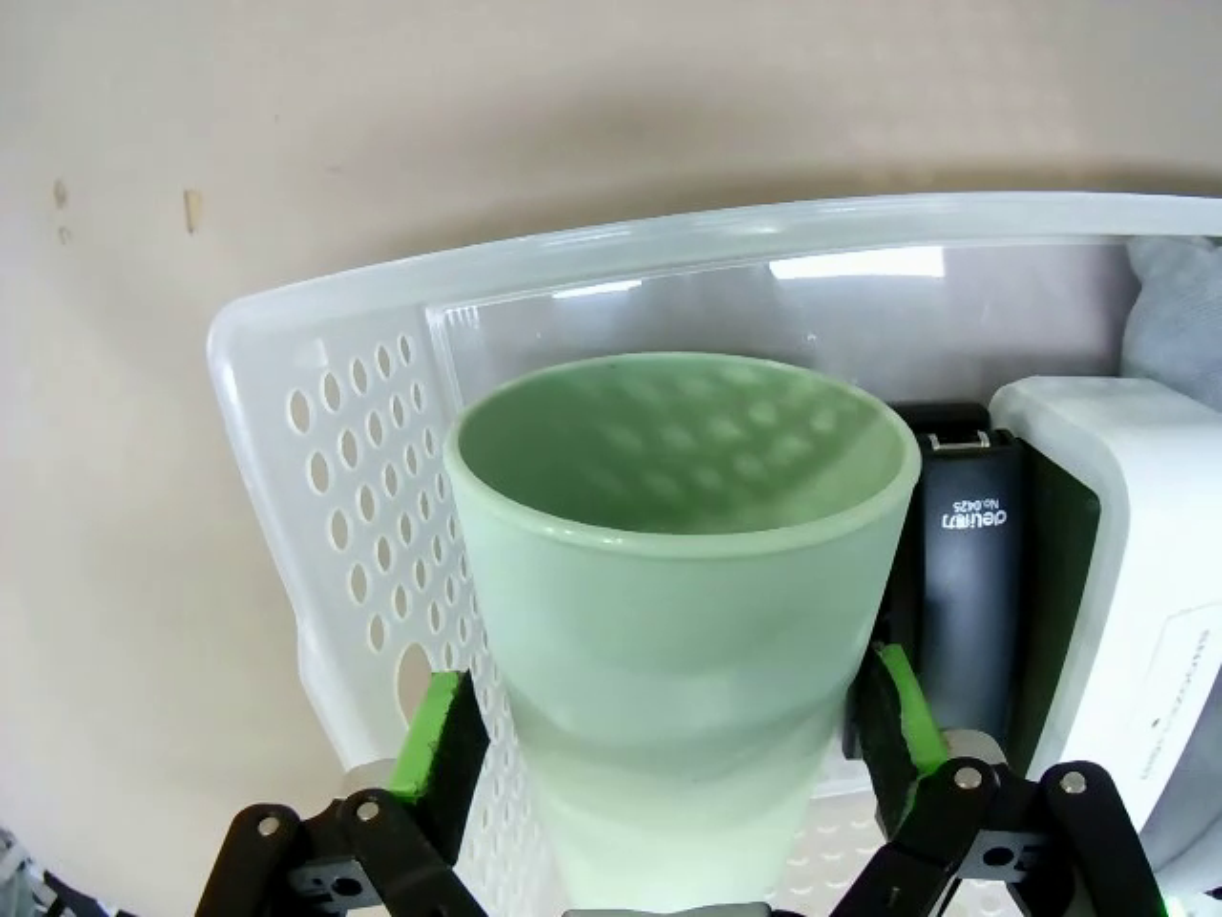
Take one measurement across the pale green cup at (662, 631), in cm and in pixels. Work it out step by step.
Real span ≈ 6.7 cm
Opposite edges: (500, 670), (885, 579)
Span in pixels = sqrt((885 - 500)^2 + (670 - 579)^2) = 396 px
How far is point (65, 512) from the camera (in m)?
0.204
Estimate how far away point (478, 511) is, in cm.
10.1
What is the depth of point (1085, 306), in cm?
15.7
